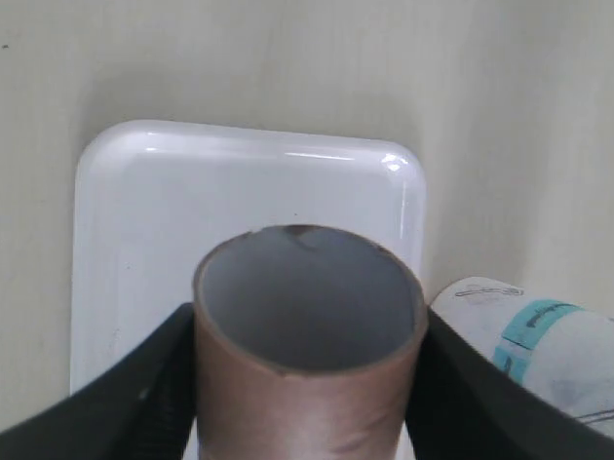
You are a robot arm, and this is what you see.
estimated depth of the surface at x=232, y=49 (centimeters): 24.6
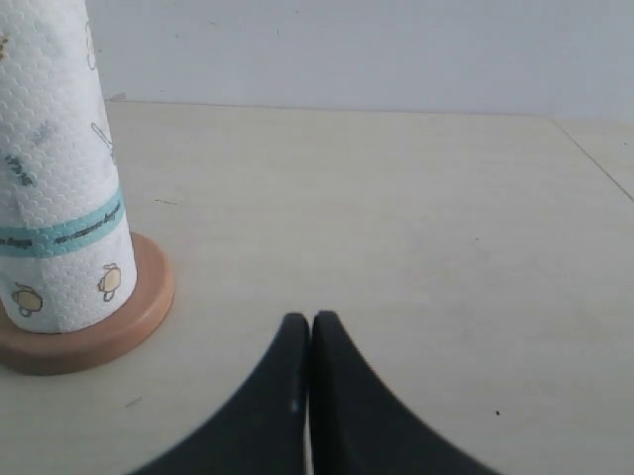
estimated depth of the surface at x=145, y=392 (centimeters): 29.5
